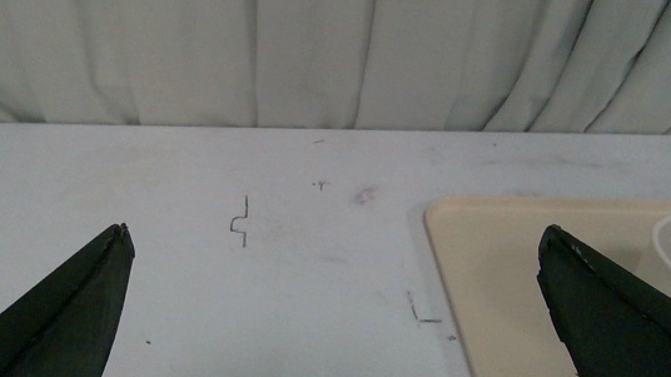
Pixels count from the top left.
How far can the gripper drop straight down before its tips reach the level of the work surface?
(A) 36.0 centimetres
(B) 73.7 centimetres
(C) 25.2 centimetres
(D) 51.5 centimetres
C
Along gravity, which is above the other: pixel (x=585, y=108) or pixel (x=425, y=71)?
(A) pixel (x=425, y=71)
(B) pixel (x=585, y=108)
A
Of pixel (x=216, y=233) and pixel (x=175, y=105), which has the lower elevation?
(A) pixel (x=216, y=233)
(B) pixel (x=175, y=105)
A
